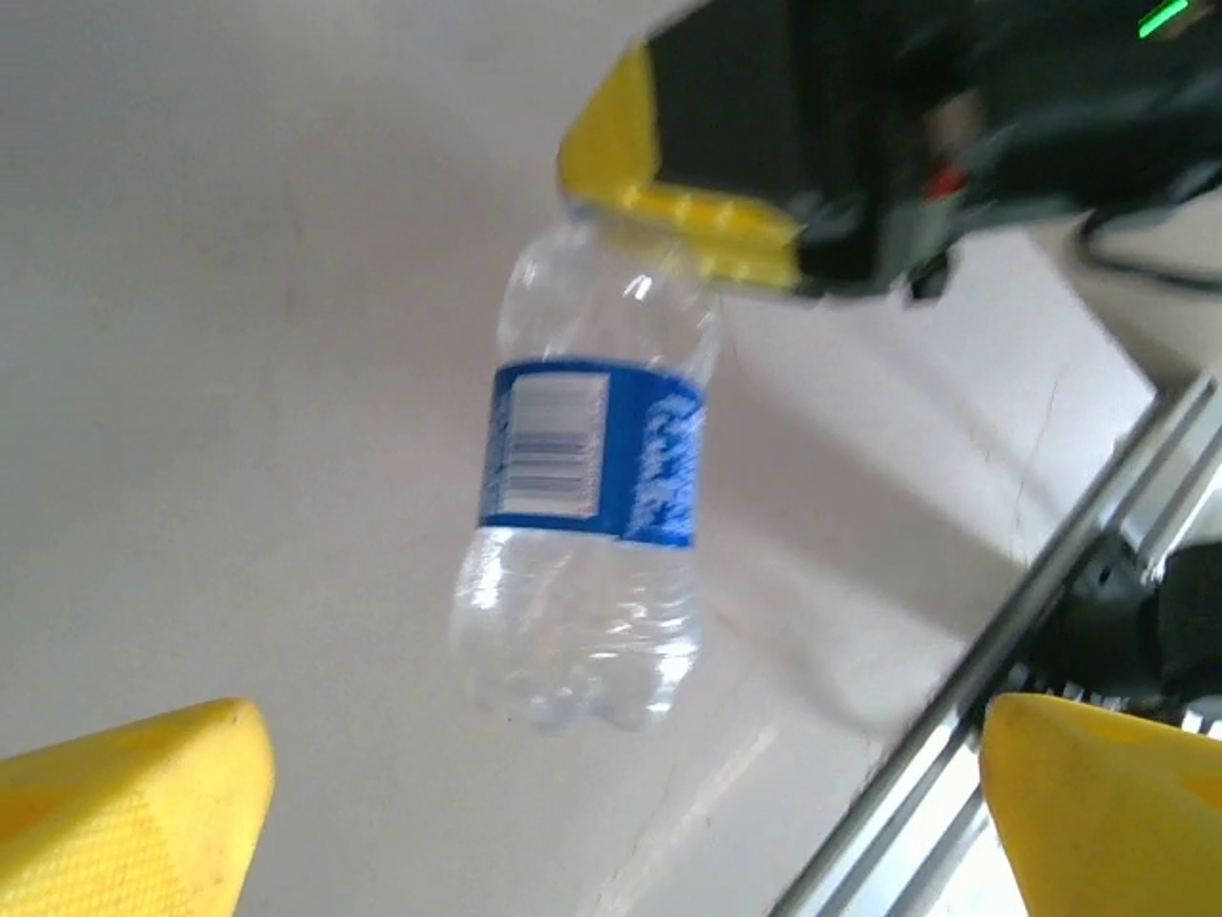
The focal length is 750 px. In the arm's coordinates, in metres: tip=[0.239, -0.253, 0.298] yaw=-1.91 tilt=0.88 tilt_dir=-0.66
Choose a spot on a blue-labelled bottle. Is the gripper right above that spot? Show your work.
Blue-labelled bottle: pixel (575, 621)
Where the gripper would land: (410, 748)
Error right in the picture ≈ 0.016 m
Error up in the picture ≈ 0.026 m
Picture right, in the arm's axes = (cos(yaw), sin(yaw)) = (cos(-1.91), sin(-1.91)) = (-0.333, -0.943)
Picture up, in the arm's axes = (-sin(yaw), cos(yaw)) = (0.943, -0.333)
Move = error right · picture right + error up · picture up = 0.016 · (-0.333, -0.943) + 0.026 · (0.943, -0.333) = (0.019, -0.024) m
Goal = tip + move = (0.239, -0.253) + (0.019, -0.024) = (0.258, -0.277) m
Distance to move = √(0.019² + (-0.024)²) = 0.031 m
Lined up (within 0.02 m)? 0.031 ≥ 0.02, so no
